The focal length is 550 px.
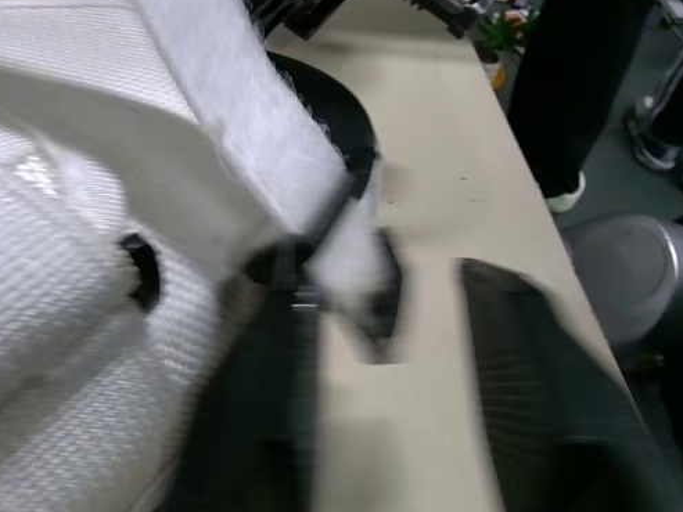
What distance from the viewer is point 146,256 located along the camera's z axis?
76 millimetres

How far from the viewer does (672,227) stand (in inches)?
12.68

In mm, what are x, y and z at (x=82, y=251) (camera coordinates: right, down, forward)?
(-31, -1, 66)

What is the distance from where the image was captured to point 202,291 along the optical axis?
0.279 feet

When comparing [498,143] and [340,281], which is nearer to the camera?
[340,281]

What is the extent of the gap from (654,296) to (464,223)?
0.622ft

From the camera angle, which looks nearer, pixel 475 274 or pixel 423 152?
pixel 475 274

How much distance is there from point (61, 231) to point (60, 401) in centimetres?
2.4

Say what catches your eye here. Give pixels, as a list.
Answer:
- strap (223, 98)

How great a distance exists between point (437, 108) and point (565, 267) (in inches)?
3.11

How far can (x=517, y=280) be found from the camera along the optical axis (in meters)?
0.084

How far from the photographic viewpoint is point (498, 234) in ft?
0.605

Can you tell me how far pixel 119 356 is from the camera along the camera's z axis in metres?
0.074

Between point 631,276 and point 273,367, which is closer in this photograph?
point 273,367

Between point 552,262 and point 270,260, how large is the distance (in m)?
0.127

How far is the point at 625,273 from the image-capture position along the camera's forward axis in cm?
32.8

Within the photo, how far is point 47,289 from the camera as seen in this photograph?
0.207 feet

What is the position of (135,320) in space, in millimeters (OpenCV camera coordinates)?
(-28, 9, 75)
